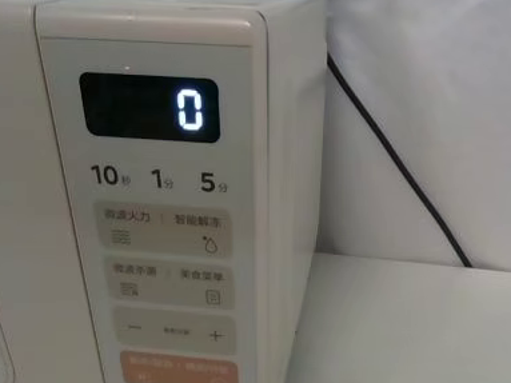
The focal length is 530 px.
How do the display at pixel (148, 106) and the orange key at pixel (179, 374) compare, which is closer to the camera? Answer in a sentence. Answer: Of the display at pixel (148, 106) and the orange key at pixel (179, 374), the lower depth value goes to the display.
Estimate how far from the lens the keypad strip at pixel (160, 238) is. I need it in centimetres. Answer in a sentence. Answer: The distance from the camera to the keypad strip at pixel (160, 238) is 22.1 cm.
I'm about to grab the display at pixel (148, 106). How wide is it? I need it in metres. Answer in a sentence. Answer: The real width of the display at pixel (148, 106) is roughly 0.024 m.
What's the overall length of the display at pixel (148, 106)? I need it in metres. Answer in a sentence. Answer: Judging from the image, the display at pixel (148, 106) is about 0.052 m long.
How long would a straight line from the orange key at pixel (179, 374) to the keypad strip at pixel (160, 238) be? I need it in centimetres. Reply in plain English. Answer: Straight-line distance, the orange key at pixel (179, 374) to the keypad strip at pixel (160, 238): 7.5 cm.
